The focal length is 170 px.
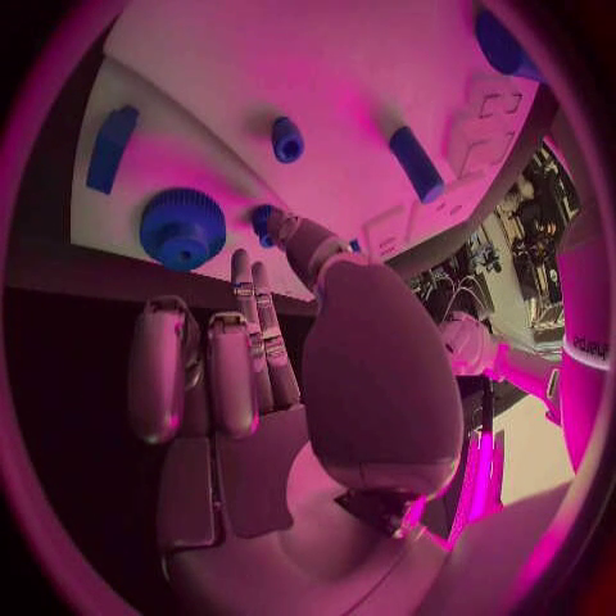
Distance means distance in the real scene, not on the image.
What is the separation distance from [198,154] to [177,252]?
5.0cm

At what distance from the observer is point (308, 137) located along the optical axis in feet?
0.237

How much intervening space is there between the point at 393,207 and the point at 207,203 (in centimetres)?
17.6

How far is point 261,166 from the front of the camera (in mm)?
80

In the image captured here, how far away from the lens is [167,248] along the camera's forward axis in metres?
0.084

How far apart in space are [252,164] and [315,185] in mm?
46

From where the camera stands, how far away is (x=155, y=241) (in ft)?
0.275

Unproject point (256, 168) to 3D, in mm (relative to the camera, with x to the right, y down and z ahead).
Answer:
(-26, -61, 81)

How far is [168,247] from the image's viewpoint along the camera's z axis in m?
0.084

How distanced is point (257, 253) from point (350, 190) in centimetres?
10.0

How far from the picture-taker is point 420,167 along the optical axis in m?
0.069

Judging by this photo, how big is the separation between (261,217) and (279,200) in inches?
0.72

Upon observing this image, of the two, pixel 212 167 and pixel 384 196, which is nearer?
pixel 212 167

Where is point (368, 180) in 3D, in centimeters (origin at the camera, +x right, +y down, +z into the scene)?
(5.0, -7.8, 11.4)

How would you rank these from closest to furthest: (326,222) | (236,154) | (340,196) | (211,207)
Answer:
(236,154)
(211,207)
(340,196)
(326,222)

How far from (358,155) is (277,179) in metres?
0.052

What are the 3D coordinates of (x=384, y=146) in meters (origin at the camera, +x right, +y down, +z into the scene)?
(0.051, -0.081, 0.084)

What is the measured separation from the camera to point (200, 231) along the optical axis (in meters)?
0.094

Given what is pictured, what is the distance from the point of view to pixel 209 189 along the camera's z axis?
8.6cm

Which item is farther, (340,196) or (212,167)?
(340,196)

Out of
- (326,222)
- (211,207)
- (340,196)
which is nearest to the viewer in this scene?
(211,207)

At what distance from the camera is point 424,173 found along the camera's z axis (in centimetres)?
6.8
